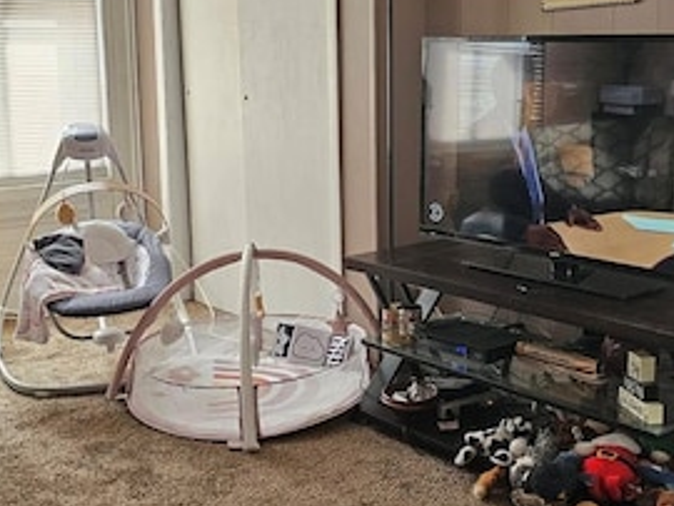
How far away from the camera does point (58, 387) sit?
3575mm

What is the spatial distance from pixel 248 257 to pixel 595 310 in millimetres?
1046

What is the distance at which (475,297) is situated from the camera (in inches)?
114

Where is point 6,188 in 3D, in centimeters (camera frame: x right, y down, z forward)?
(-145, -29, 450)

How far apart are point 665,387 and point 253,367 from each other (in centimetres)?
119

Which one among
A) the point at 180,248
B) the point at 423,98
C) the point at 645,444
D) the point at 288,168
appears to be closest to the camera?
the point at 645,444

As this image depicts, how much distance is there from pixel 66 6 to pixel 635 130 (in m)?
2.84

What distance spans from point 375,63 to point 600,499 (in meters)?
1.66

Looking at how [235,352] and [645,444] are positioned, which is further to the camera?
[235,352]

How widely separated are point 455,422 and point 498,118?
0.91 metres

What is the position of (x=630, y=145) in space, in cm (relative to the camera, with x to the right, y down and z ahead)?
(75, -28, 267)

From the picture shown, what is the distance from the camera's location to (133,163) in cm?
486

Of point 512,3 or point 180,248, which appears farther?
point 180,248

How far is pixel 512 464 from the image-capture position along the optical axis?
2793 mm

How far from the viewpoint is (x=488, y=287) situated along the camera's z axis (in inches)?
114

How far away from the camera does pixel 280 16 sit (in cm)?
393

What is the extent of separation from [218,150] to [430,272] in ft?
5.67

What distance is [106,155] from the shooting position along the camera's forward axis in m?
4.09

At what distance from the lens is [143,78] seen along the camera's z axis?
15.6ft

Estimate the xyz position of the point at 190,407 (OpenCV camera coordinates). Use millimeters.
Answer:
(-471, 496, 3360)

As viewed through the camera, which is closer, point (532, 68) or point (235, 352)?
point (532, 68)

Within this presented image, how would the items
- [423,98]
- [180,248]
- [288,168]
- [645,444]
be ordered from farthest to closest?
1. [180,248]
2. [288,168]
3. [423,98]
4. [645,444]

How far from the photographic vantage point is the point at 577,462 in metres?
2.65
